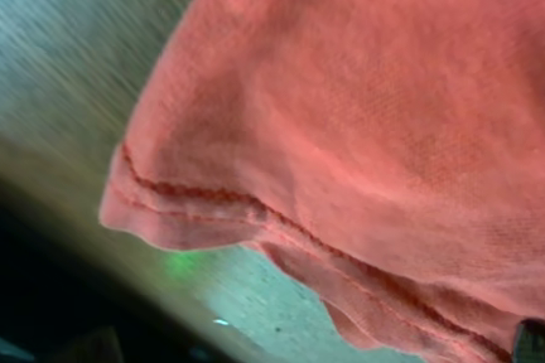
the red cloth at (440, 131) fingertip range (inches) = 2.3
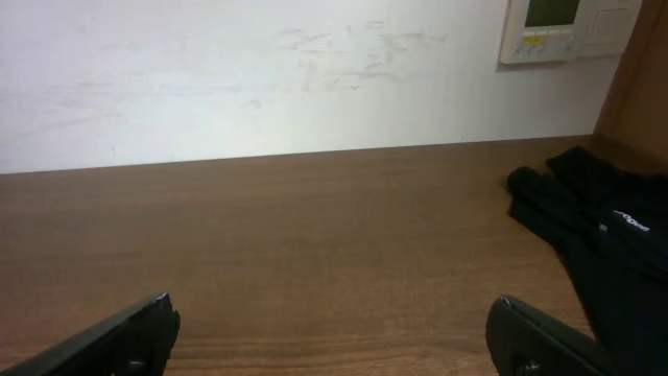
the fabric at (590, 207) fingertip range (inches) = 17.4
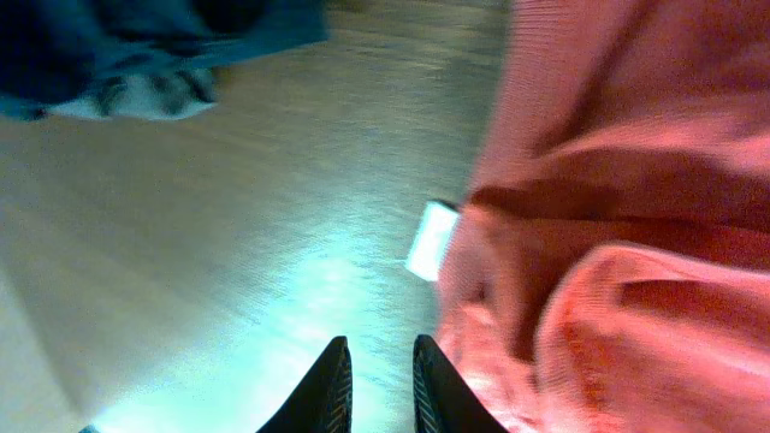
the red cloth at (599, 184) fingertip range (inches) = 3.2
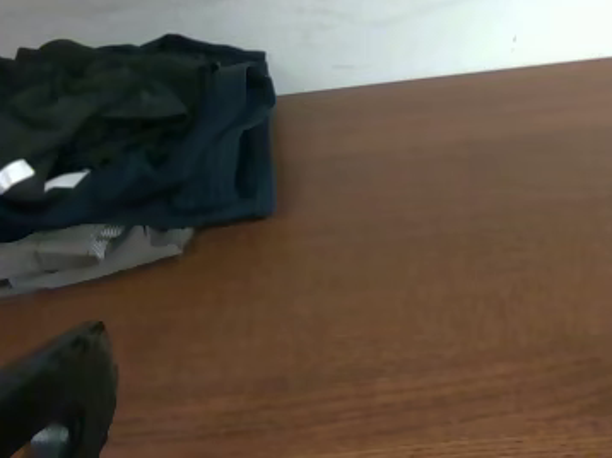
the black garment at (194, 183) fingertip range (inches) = 13.1
